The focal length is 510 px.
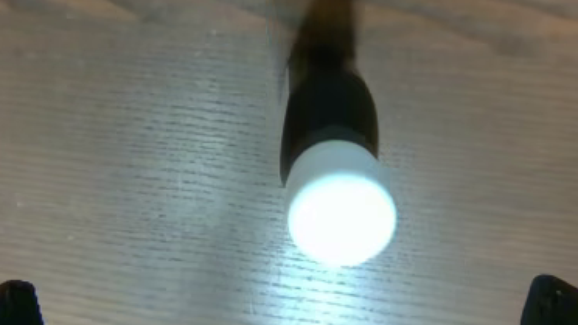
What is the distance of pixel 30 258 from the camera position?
275mm

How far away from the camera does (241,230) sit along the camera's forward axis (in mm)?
268

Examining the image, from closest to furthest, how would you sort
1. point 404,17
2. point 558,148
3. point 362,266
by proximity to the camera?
point 404,17 → point 558,148 → point 362,266

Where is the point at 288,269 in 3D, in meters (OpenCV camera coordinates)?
(-0.001, 0.057, 0.278)

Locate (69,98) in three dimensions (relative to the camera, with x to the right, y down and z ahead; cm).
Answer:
(-10.6, -3.1, 23.8)

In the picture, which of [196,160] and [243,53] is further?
[196,160]

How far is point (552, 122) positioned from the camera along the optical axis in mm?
243

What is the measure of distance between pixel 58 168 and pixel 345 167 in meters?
0.179

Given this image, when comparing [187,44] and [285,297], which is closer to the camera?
[187,44]

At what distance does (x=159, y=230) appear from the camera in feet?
0.878

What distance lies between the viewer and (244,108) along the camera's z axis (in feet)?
0.787

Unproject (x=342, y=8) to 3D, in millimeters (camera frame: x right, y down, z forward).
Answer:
(24, -68, 221)

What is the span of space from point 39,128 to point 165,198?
0.071 m

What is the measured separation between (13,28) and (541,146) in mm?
257

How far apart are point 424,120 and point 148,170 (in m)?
0.138

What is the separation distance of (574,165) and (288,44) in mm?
153

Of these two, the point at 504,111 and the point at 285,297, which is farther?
the point at 285,297

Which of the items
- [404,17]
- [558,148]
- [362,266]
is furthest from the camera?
[362,266]

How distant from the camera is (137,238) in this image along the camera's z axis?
26.9 cm

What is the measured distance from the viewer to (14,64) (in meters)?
0.231

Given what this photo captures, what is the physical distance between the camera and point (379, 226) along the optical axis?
0.136 m

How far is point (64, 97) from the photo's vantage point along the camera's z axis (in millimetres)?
238
